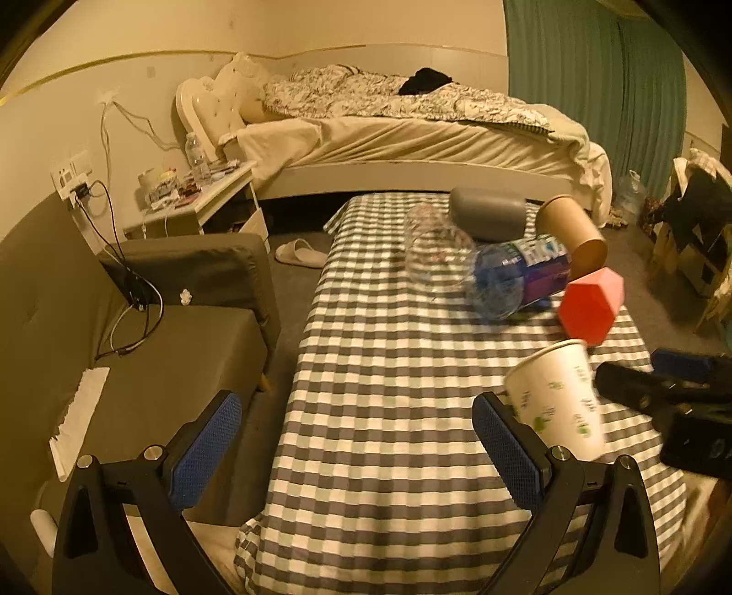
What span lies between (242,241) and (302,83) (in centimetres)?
127.7

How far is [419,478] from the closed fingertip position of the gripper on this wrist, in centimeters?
9.5

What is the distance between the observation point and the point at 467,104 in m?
0.909

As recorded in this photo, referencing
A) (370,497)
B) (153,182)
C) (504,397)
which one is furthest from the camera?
(153,182)

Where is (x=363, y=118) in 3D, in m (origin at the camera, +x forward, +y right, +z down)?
(1.006, 0.037, -0.843)

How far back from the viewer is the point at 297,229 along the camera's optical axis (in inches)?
57.25

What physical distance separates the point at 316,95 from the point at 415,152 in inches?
26.29

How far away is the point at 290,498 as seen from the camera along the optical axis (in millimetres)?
160

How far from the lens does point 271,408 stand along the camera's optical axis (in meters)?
0.740

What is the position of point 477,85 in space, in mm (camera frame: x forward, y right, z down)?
(1707, 1082, -2021)

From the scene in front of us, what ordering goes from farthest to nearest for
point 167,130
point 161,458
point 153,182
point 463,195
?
point 167,130 → point 153,182 → point 463,195 → point 161,458

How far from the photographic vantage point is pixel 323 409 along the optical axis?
8.25 inches

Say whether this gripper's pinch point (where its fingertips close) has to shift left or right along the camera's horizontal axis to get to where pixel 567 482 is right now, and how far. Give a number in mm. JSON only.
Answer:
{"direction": "right", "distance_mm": 58}

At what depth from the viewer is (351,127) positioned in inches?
39.55

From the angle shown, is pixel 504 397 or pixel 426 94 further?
pixel 426 94

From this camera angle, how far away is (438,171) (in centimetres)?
107.4

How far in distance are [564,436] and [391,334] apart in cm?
17.2

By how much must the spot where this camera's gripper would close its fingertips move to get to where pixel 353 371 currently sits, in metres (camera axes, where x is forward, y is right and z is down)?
(0.102, -0.002, 0.013)

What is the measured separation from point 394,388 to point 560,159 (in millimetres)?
1398

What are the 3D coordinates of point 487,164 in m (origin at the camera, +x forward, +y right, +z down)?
(1.027, 0.585, -0.665)

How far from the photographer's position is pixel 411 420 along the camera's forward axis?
0.647ft

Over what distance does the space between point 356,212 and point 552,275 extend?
1.006 feet

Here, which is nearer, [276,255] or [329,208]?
[276,255]

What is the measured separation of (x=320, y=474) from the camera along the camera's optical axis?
173 mm

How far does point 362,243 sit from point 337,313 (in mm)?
126

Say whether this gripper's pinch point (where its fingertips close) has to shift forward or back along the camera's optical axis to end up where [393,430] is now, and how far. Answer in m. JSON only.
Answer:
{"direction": "forward", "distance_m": 0.063}

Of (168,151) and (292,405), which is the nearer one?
(292,405)
